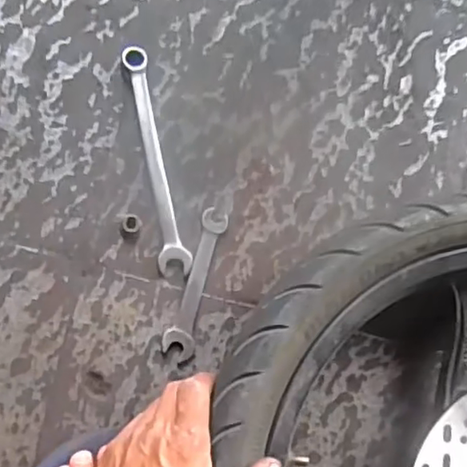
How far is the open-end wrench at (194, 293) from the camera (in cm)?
50.3
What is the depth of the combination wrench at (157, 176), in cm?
50.3
